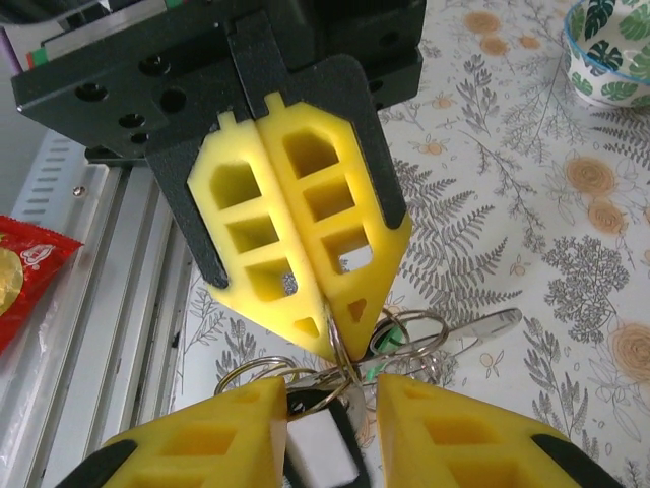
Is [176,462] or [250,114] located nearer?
[176,462]

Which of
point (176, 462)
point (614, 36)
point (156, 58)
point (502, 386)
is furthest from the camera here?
point (614, 36)

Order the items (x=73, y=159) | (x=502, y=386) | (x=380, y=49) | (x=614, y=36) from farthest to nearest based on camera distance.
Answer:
(x=614, y=36) → (x=73, y=159) → (x=502, y=386) → (x=380, y=49)

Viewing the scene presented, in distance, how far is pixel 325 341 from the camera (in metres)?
0.097

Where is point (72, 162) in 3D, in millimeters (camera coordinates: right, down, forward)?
(-223, -71, 343)

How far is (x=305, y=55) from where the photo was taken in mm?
86

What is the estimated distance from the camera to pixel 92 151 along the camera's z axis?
1.112 feet

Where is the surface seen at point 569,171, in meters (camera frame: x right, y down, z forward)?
(0.203, -0.061, 0.331)

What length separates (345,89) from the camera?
0.087 meters

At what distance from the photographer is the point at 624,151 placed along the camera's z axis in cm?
34.0

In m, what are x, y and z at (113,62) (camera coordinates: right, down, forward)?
(-0.047, -0.040, 0.086)

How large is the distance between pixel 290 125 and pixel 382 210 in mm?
28

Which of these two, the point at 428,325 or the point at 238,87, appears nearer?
the point at 238,87

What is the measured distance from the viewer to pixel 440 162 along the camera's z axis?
0.337 meters

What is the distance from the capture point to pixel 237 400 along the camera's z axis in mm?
78

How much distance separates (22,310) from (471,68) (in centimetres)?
43.4

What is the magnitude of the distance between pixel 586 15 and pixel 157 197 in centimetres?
41.7

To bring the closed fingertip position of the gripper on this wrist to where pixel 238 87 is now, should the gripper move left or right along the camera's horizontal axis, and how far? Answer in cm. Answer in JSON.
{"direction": "left", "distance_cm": 2.1}

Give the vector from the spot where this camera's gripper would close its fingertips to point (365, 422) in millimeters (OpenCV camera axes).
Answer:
(21, 72, 144)

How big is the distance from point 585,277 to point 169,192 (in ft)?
0.978

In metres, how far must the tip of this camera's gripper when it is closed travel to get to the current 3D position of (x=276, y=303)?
0.025

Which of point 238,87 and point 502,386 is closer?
point 238,87

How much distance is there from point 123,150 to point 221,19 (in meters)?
0.052

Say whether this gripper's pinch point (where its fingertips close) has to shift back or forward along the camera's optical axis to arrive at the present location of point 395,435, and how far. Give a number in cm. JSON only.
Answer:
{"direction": "back", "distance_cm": 2.1}

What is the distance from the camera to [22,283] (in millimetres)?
264

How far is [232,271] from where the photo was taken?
95mm

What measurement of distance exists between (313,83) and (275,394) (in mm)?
66
